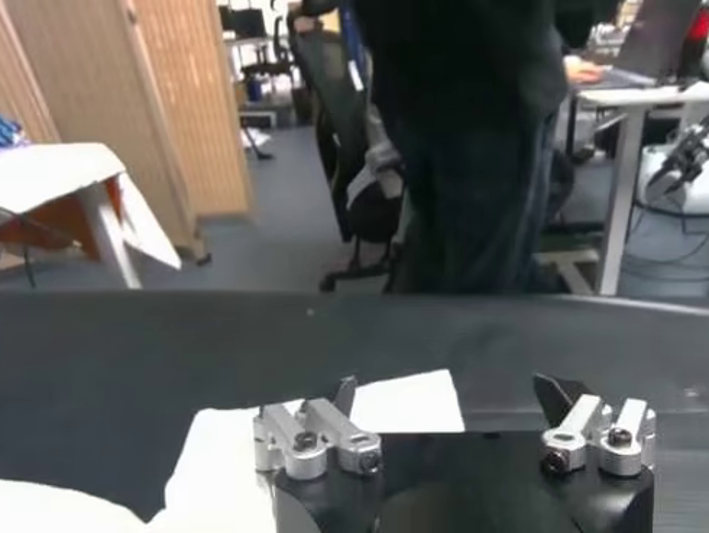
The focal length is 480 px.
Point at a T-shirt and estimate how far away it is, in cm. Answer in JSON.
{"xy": [468, 54], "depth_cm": 68.3}
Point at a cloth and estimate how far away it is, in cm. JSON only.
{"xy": [476, 173], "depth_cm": 77.3}
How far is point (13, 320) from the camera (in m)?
0.411
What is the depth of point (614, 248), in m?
1.462
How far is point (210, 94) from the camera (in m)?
2.190
